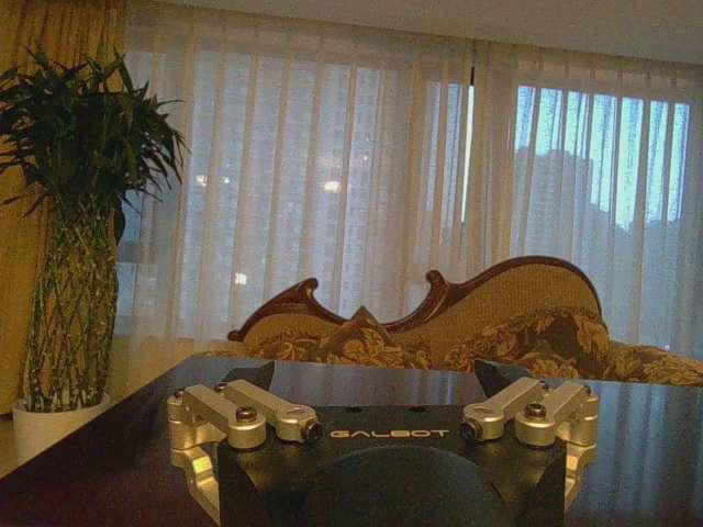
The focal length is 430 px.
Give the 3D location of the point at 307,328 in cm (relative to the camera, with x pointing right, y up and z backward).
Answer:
(-19.2, -24.0, -172.8)

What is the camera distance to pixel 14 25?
7.183 feet

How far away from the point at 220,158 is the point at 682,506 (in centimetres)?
247.5

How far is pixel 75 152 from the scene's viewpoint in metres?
1.580

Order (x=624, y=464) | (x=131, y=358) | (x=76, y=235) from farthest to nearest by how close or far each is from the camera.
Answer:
(x=131, y=358), (x=76, y=235), (x=624, y=464)

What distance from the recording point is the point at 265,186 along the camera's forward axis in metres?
2.461

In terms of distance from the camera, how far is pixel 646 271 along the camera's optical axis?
2.638 metres

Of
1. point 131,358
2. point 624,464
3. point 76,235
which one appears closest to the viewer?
point 624,464

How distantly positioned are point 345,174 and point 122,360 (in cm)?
164.4

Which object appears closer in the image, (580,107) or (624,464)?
(624,464)

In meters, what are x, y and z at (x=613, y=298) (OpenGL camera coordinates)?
(1.581, -0.180, -2.632)

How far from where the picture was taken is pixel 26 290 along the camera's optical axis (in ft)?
7.244

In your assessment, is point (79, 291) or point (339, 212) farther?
point (339, 212)

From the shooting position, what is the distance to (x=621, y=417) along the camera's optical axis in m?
0.535

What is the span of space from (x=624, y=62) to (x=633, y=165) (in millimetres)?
632

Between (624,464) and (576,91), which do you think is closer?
(624,464)

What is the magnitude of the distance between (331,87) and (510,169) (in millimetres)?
1167

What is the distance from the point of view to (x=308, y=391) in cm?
55.5

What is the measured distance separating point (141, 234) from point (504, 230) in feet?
6.935

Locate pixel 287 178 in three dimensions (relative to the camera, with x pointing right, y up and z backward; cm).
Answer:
(-38.8, 51.7, -247.0)

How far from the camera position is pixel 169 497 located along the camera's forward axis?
0.298 meters

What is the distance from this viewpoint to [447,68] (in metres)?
2.533

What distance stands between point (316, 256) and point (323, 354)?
1.018 m
